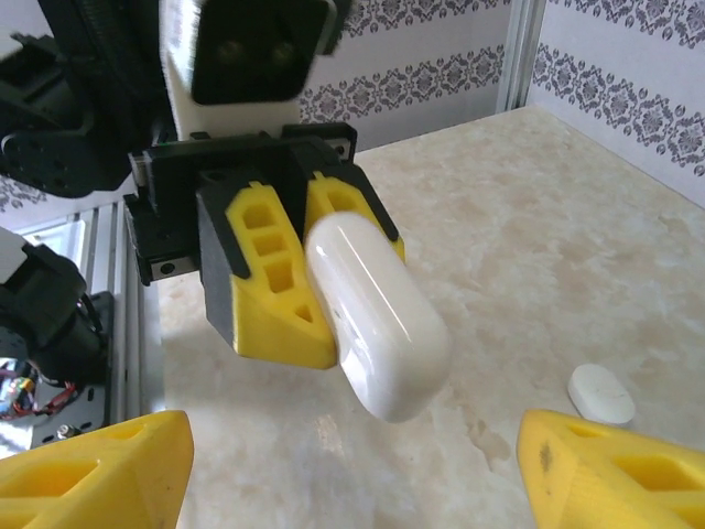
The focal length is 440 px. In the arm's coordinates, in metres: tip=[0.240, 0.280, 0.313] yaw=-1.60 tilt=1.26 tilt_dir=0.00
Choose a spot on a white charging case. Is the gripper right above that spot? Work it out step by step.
White charging case: pixel (380, 320)
Spot straight below the gripper: below the picture
Offset right in the picture ≈ 0.006 m
Offset up in the picture ≈ 0.028 m
Picture right, in the arm's axes = (cos(yaw), sin(yaw)) = (cos(-1.60), sin(-1.60)) = (-0.029, -1.000)
Picture up, in the arm's axes = (-sin(yaw), cos(yaw)) = (1.000, -0.029)
Move = offset right × picture right + offset up × picture up = 0.006 × (-0.029, -1.000) + 0.028 × (1.000, -0.029) = (0.028, -0.007) m
Target = tip + move = (0.240, 0.280) + (0.028, -0.007) = (0.268, 0.273) m
Length of the move = √(0.028² + (-0.007)²) = 0.029 m
Lined up (within 0.02 m)? 0.029 ≥ 0.02, so no
